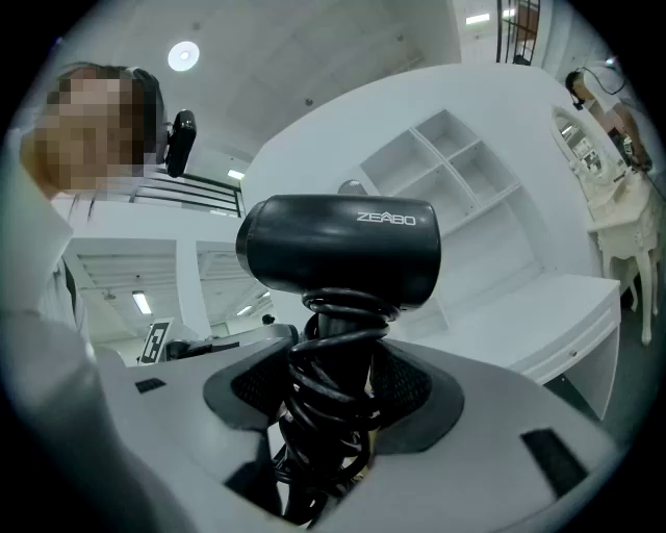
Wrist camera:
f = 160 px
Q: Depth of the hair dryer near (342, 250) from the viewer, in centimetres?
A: Somewhere near 9.1 cm.
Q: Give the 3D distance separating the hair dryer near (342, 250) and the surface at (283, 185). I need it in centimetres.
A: Around 198.3 cm, point to point.
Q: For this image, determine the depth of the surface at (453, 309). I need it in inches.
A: Close to 32.3 in.
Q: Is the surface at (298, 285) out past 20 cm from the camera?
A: Nope.
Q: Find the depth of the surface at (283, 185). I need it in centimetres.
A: Its depth is about 173.0 cm.
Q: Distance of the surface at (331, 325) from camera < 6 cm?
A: Nope.
